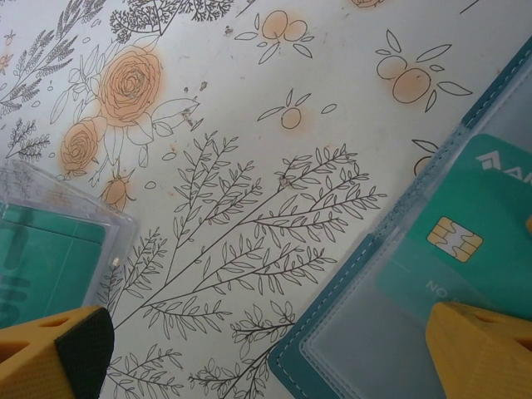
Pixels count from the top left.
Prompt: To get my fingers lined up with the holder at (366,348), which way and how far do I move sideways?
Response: Best guess: 3.0 cm right.

